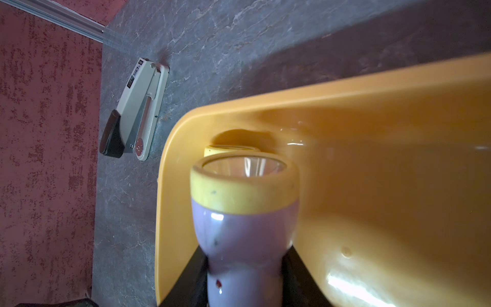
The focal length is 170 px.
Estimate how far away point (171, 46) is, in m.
0.256
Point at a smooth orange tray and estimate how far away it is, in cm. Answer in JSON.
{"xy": [386, 138], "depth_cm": 9.8}
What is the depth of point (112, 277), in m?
0.381
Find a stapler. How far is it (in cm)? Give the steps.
Location: (132, 122)
Edges: (122, 153), (148, 59)
Size in the image = √((148 − 122)² + (153 − 59)²) = 98 px
Physical size ≈ 13.6 cm
Distance from the camera = focal length × physical size / size in the image = 170 × 13.6 / 98 = 23.6 cm
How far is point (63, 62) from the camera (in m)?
0.472
